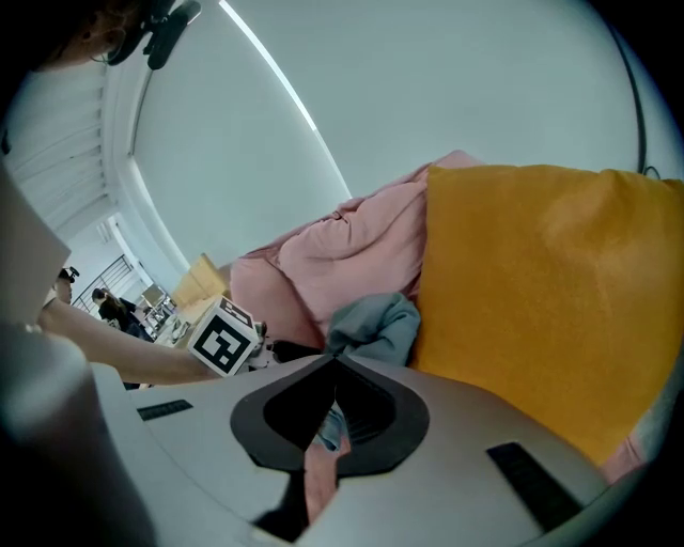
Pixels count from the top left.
Tell me the distance between the cloth near (373,321) and the surface at (213,342). Reply in plain English.
=> About 0.204 m.
Estimate depth: the cloth near (373,321). Reply in plain English.
=> It's about 0.220 m away.
The surface at (412,180) is how far from the camera? Reply in plain English.
=> 0.323 m, roughly.
How distant is the surface at (289,305) from the surface at (229,139)? Reply in plain English.
=> They're about 0.860 m apart.
Is the surface at (213,342) or is the surface at (229,139) the farther one from the camera? Reply in plain English.
=> I think the surface at (229,139).
